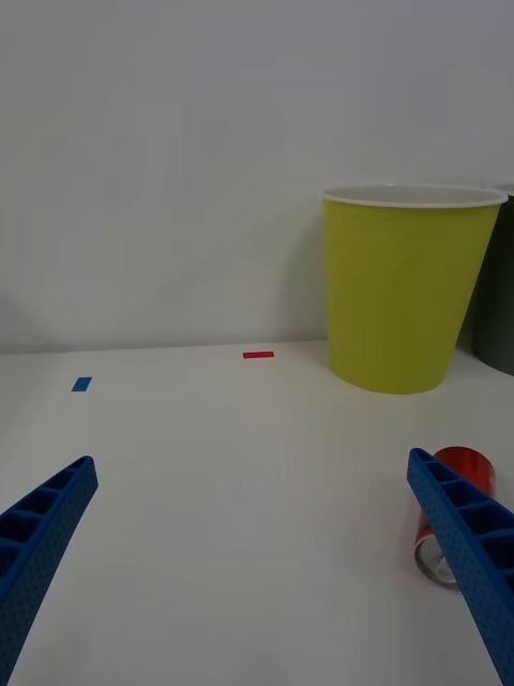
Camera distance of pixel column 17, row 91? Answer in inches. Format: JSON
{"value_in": 19.6}
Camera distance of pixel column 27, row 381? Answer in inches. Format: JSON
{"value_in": 22.4}
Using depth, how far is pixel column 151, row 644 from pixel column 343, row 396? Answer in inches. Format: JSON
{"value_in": 13.4}
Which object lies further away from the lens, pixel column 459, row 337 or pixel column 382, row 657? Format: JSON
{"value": "pixel column 459, row 337"}
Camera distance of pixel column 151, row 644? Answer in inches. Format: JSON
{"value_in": 10.1}
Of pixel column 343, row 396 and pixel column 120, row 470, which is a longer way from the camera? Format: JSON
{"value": "pixel column 343, row 396"}
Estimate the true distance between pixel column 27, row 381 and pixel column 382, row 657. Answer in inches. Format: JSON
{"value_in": 20.5}
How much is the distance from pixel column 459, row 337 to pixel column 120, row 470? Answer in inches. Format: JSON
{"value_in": 21.1}
